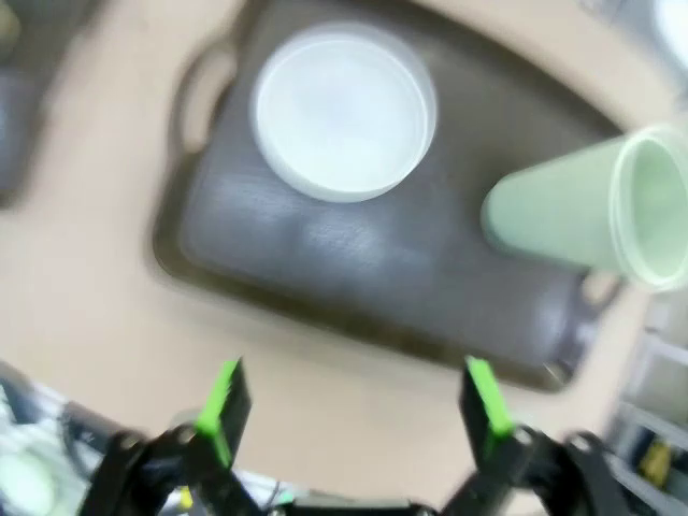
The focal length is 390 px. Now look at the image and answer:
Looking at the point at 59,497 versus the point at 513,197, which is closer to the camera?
the point at 513,197

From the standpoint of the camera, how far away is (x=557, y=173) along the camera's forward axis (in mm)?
215

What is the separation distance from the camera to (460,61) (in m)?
0.298

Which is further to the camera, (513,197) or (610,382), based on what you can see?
(610,382)

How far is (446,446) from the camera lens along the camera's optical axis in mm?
340

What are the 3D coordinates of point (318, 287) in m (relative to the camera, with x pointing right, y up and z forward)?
(-0.020, -0.015, 0.301)

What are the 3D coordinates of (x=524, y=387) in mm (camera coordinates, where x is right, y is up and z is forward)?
(161, -107, 314)

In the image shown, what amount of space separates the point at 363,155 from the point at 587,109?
23.3 cm

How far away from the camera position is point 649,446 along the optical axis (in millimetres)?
1300

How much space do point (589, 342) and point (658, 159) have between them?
0.812 feet

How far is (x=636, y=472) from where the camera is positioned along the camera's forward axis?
1.301m

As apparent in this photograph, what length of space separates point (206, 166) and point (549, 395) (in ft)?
1.179

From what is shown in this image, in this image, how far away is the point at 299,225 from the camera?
29.4 centimetres

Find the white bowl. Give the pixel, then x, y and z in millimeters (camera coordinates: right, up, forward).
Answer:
(345, 111), at (0, 117, 275)

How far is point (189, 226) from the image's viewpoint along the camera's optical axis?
0.929 ft

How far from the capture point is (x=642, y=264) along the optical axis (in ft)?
0.524

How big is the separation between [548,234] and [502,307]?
0.110 m

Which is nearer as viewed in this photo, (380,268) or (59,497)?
(380,268)
